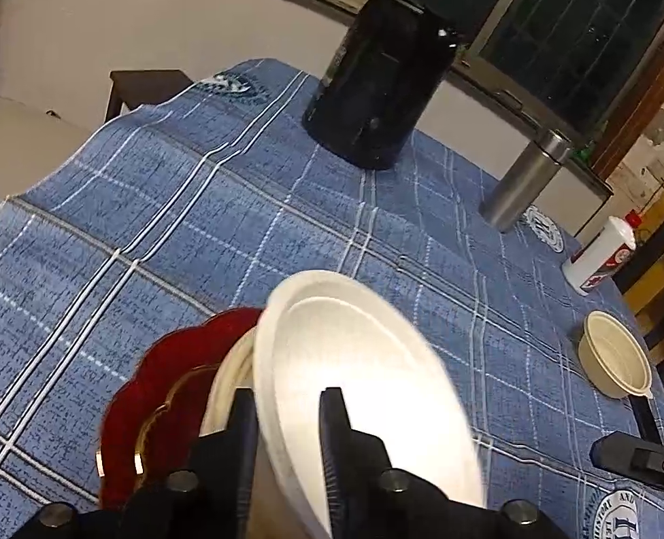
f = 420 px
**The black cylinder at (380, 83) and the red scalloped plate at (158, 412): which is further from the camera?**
The black cylinder

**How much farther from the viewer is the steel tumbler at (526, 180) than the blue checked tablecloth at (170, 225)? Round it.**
29 centimeters

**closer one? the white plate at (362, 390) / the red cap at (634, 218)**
The white plate

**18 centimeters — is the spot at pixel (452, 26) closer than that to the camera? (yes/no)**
No

